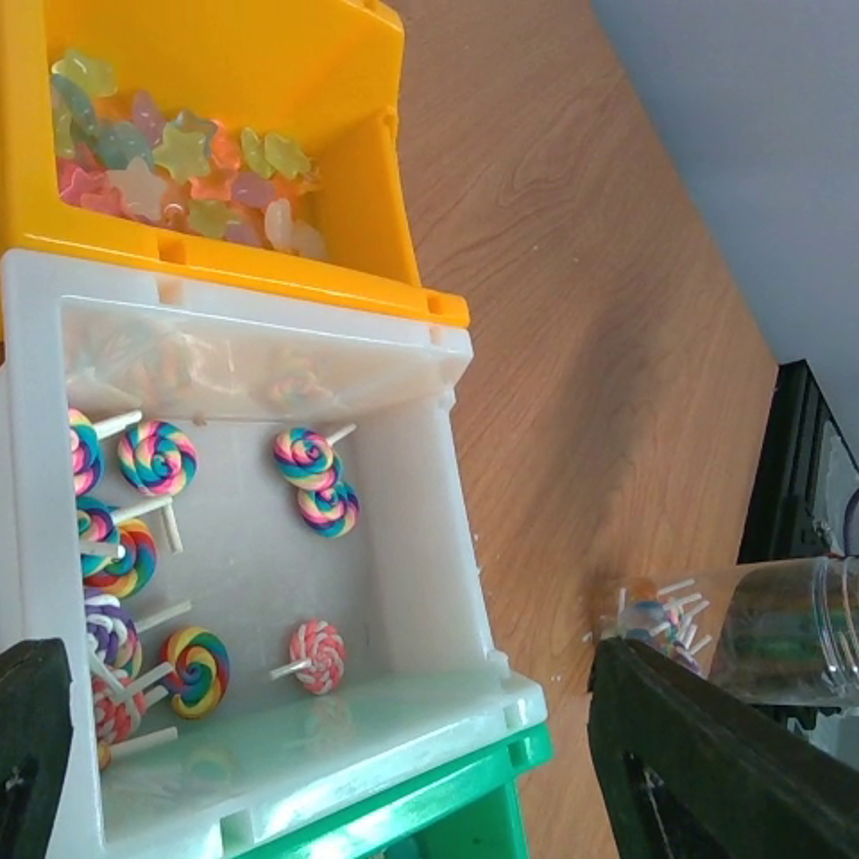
Q1. What is the forward (approach-axis) distance from the jaw tips to the orange bin located at <306, 70>? A rough figure will do.
A1. 219 mm forward.

Q2. From the wrist cam's point of view, where is the orange bin located at <306, 70> relative to the gripper's aim, horizontally and vertically? A rough figure will do.
A2. Translate 9 mm left and 85 mm up.

